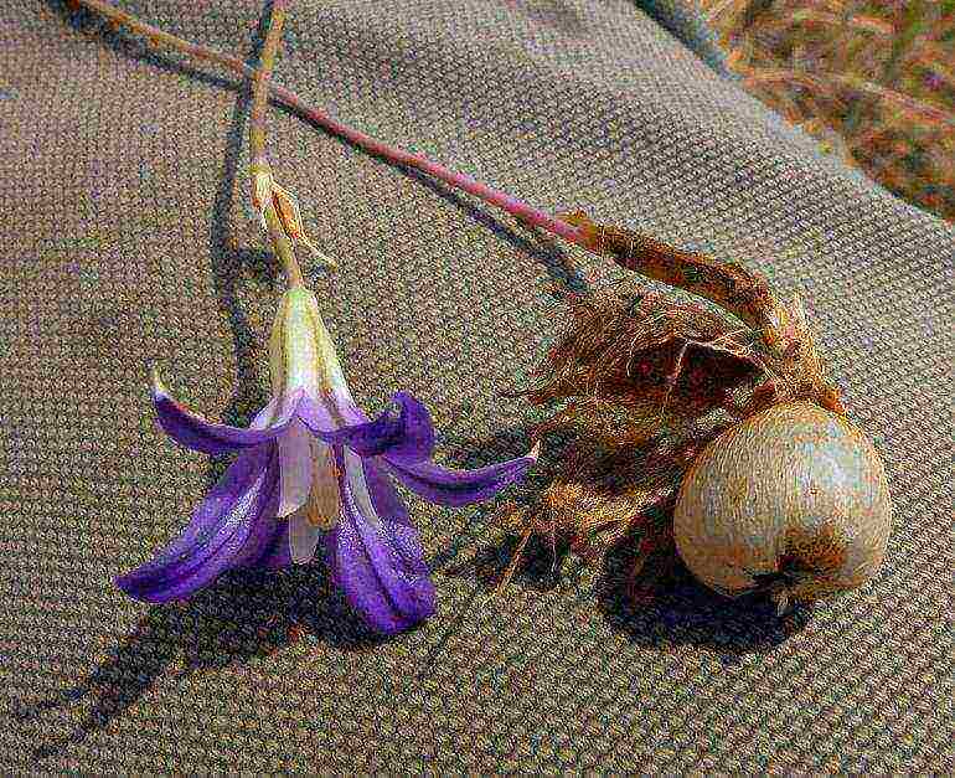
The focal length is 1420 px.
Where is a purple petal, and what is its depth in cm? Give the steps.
Position in the image: (380, 558)
Edge pixels: (340, 464), (401, 630)
Span in the image = sqrt((401 - 340)^2 + (630 - 464)^2) = 177 px
Actual span ≈ 1.5 cm
Distance from the camera = focal length * actual span / span in the image = 1420 * 1.5 / 177 = 12.0 cm
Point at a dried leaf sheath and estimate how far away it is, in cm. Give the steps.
Position in the image: (687, 273)
Edge pixels: (561, 216), (781, 320)
Span in the image = sqrt((781 - 561)^2 + (320 - 216)^2) = 243 px
Actual span ≈ 2.2 cm
Distance from the camera = focal length * actual span / span in the image = 1420 * 2.2 / 243 = 12.9 cm
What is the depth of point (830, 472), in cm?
11.0
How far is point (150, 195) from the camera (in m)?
0.148
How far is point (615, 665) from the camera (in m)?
0.124
